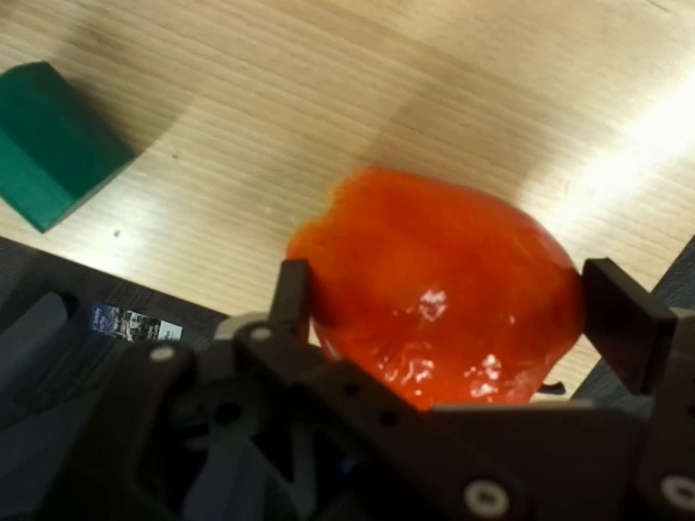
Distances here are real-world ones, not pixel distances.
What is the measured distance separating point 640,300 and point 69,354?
1305mm

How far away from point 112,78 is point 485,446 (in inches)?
7.36

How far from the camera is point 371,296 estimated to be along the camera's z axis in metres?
0.14

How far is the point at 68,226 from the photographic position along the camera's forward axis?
0.23 metres

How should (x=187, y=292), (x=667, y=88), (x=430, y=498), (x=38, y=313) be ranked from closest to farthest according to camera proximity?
1. (x=430, y=498)
2. (x=667, y=88)
3. (x=187, y=292)
4. (x=38, y=313)

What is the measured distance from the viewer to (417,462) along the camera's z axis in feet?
0.23

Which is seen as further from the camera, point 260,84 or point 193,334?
point 193,334

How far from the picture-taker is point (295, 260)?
0.511 feet

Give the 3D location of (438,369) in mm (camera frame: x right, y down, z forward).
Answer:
(23, 28, 136)

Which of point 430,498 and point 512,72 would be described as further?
point 512,72

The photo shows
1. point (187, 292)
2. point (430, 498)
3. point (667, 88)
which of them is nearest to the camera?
point (430, 498)

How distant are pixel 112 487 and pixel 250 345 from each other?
0.132 feet

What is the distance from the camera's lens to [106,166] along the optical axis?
186mm

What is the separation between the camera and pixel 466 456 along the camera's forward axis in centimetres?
7.2

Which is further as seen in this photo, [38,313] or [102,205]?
[38,313]

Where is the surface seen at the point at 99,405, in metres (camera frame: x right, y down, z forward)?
(-0.043, 0.025, 0.094)

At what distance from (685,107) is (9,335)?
1.14 metres

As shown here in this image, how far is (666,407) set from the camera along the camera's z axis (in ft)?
0.28

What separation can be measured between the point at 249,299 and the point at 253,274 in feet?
0.05

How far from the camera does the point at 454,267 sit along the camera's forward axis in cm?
13.8

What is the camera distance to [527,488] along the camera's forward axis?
0.07 meters

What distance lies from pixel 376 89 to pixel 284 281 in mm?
92

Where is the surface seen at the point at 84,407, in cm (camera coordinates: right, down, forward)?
(-58.9, 33.1, 120.8)
